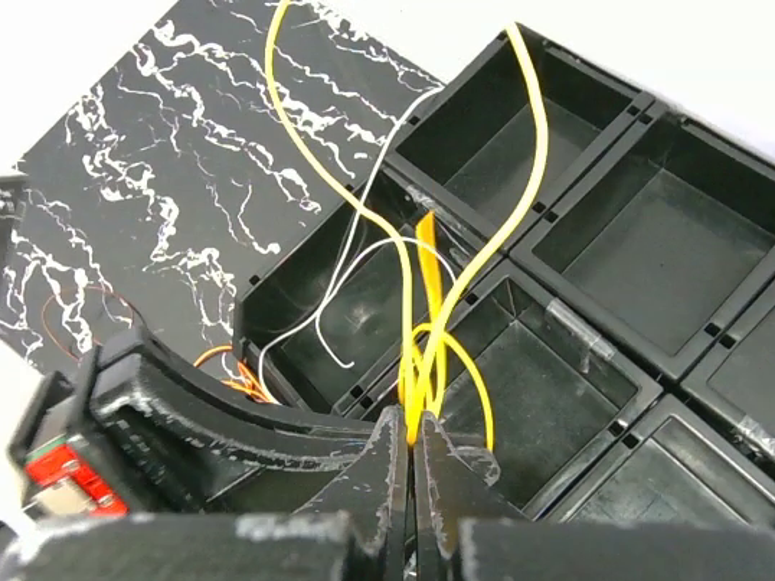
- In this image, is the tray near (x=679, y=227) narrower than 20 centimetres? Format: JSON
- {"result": true}
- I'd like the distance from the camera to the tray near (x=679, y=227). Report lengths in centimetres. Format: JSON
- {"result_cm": 40.6}
